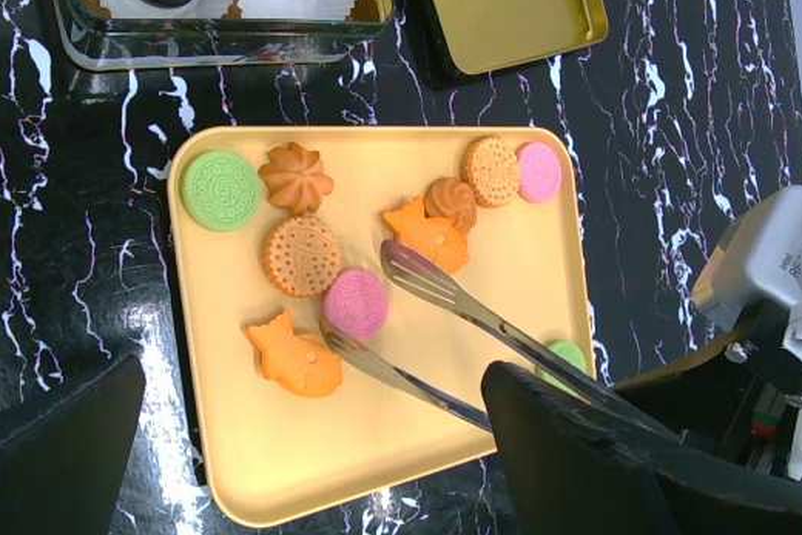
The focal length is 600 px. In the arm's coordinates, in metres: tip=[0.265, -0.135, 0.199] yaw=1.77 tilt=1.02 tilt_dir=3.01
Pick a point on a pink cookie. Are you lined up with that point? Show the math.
Pink cookie: pixel (357, 302)
Going straight down, the gripper lands at: (148, 351)
Gap right in the picture ≈ 0.121 m
Gap up in the picture ≈ 0.030 m
Picture right, in the arm's axes = (cos(yaw), sin(yaw)) = (cos(1.77), sin(1.77)) = (-0.198, 0.980)
Picture up, in the arm's axes = (-sin(yaw), cos(yaw)) = (-0.980, -0.198)
Move = gap right * picture right + gap up * picture up = 0.121 * (-0.198, 0.980) + 0.030 * (-0.980, -0.198) = (-0.053, 0.113) m
Goal = tip + move = (0.265, -0.135) + (-0.053, 0.113) = (0.212, -0.022) m
Length of the move = sqrt((-0.053)^2 + 0.113^2) = 0.125 m
Lined up (within 0.02 m)? 0.125 >= 0.02, so no
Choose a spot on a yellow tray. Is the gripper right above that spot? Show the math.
Yellow tray: pixel (289, 460)
Going straight down, the gripper lands at: (148, 351)
Gap right in the picture ≈ 0.082 m
Gap up in the picture ≈ -0.063 m
Picture right, in the arm's axes = (cos(yaw), sin(yaw)) = (cos(1.77), sin(1.77)) = (-0.198, 0.980)
Picture up, in the arm's axes = (-sin(yaw), cos(yaw)) = (-0.980, -0.198)
Move = gap right * picture right + gap up * picture up = 0.082 * (-0.198, 0.980) + (-0.063) * (-0.980, -0.198) = (0.046, 0.093) m
Goal = tip + move = (0.265, -0.135) + (0.046, 0.093) = (0.311, -0.042) m
Length of the move = sqrt(0.046^2 + 0.093^2) = 0.104 m
Lined up (within 0.02 m)? 0.104 >= 0.02, so no
